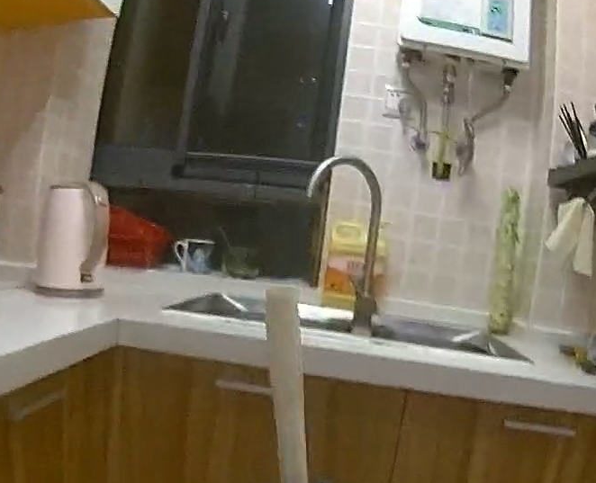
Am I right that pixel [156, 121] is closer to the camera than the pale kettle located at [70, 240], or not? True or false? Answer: false
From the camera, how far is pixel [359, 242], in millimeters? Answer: 1423 mm
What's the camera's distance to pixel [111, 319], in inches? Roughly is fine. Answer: 36 in
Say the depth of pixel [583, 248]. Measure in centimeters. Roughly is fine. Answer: 100 cm
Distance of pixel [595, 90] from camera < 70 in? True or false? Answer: true
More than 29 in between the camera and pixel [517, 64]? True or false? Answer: true
